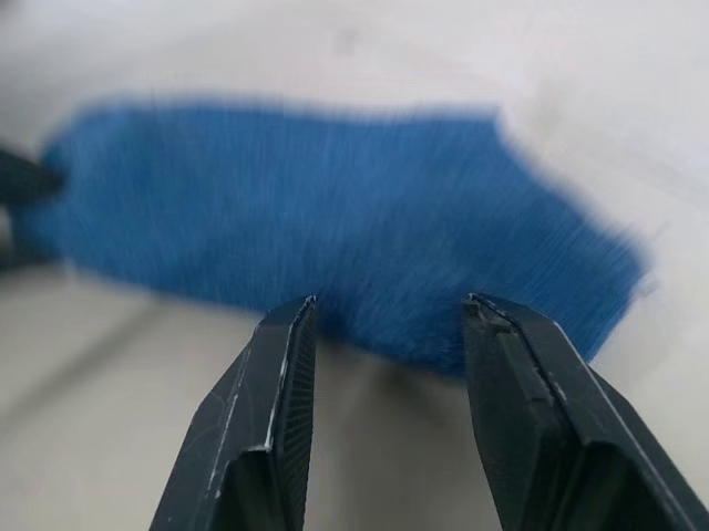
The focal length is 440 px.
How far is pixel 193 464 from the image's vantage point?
0.06 metres

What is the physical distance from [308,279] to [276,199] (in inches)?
0.93

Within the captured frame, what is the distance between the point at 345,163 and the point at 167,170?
1.83 inches

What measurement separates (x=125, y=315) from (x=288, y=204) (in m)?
0.05

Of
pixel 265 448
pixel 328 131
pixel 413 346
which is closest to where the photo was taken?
pixel 265 448

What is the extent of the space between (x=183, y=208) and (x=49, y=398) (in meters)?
0.06

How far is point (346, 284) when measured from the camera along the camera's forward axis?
0.333 feet

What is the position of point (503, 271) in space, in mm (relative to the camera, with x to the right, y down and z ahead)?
(35, 1, 99)

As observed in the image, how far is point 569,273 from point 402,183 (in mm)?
45

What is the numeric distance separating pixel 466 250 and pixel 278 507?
65 millimetres

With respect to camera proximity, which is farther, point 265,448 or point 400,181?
point 400,181

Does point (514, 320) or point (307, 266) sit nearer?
point (514, 320)

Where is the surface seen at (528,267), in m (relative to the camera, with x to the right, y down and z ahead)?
(0.041, 0.000, 0.099)

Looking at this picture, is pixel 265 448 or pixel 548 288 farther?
pixel 548 288

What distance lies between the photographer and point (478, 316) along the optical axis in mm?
83

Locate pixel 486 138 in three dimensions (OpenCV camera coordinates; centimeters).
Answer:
(3.7, -3.4, 11.8)

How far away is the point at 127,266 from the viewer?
0.11 m

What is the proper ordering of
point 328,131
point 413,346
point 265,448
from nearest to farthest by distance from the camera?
point 265,448, point 413,346, point 328,131

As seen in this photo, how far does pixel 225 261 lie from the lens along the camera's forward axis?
0.357 ft

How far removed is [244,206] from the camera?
112 mm

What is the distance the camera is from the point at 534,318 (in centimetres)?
7.6

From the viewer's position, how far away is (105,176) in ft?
0.38

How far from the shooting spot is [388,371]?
9.9cm
